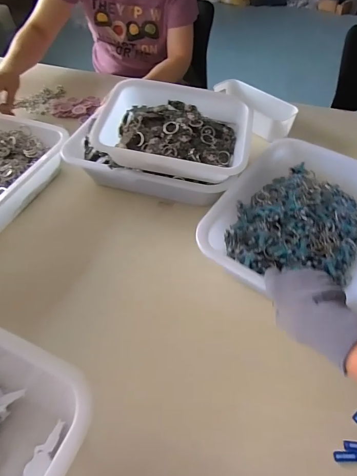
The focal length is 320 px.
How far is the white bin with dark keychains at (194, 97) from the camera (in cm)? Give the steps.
Opposite edges: (96, 118), (250, 148)
Actual span ≈ 28.1 cm
Span in the image = √((250 - 96)² + (148 - 118)²) = 157 px
Depth = focal length × actual span / span in the image = 320 × 28.1 / 157 = 57.3 cm
